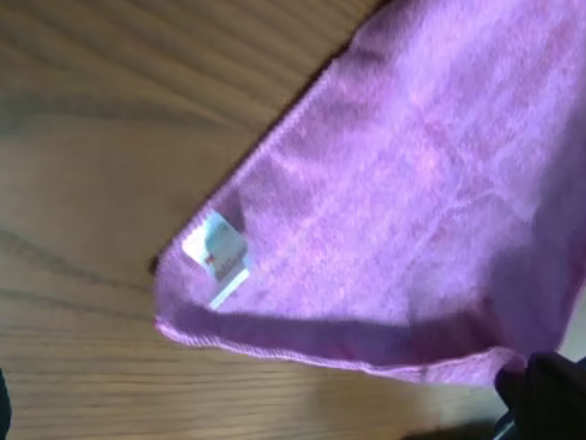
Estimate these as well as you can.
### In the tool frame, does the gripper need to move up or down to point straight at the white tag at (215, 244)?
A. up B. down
B

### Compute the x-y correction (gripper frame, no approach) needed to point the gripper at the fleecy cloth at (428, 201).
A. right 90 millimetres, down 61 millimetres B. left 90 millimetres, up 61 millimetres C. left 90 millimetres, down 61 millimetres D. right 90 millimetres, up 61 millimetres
A

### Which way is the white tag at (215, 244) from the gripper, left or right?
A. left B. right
A

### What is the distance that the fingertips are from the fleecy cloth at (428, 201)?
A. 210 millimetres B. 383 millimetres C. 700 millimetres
A

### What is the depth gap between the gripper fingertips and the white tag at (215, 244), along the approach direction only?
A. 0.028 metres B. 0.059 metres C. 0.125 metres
C

